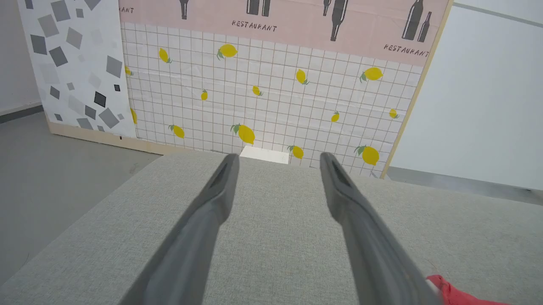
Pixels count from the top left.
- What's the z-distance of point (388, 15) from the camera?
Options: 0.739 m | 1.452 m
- 0.739 m
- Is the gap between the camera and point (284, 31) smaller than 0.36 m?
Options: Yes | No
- No
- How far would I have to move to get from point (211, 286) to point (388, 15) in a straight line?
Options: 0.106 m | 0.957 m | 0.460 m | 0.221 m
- 0.957 m
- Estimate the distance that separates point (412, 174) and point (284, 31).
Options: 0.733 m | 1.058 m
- 1.058 m
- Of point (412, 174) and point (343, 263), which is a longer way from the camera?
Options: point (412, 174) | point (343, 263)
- point (412, 174)
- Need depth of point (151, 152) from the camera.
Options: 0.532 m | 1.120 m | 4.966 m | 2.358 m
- 1.120 m
